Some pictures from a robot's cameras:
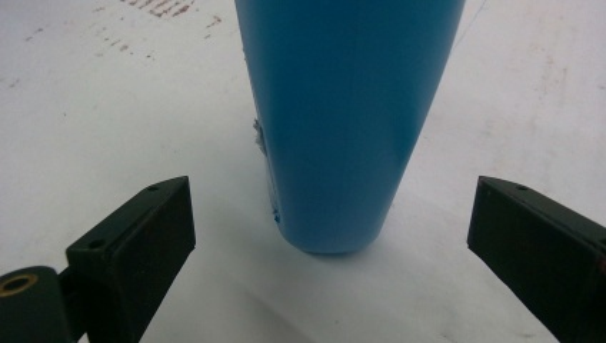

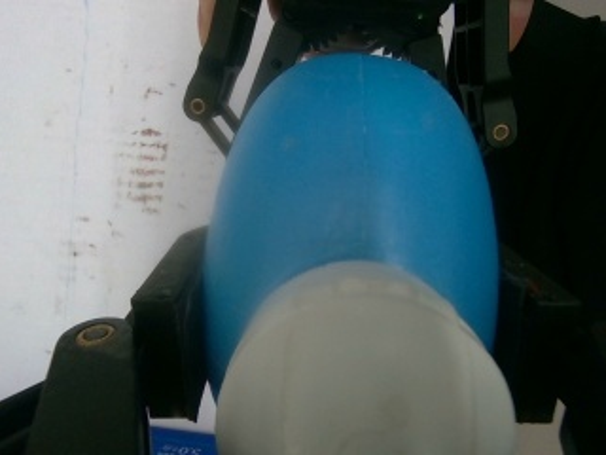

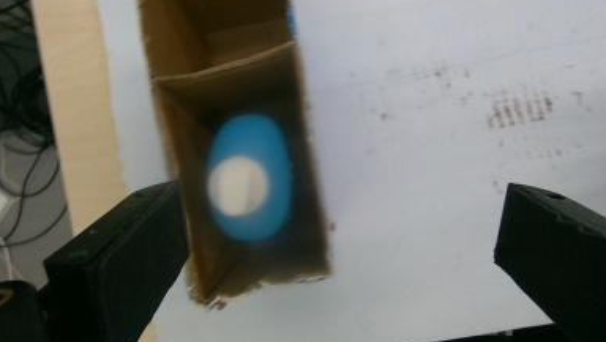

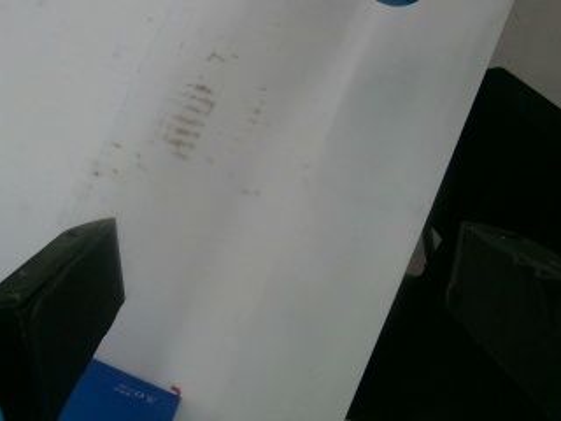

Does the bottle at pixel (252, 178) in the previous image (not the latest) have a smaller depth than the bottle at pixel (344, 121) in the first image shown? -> nope
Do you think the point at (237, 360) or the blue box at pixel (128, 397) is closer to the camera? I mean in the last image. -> the blue box at pixel (128, 397)
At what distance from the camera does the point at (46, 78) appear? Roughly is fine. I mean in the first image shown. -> about 20 cm
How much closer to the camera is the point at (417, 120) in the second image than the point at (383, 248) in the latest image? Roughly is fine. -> 28 cm
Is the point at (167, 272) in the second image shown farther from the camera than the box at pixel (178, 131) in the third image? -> nope
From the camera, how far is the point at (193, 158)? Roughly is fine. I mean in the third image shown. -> about 26 cm
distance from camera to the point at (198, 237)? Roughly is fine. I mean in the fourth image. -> about 34 cm
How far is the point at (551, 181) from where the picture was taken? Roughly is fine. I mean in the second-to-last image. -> about 37 cm
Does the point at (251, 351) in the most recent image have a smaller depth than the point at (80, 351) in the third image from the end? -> nope
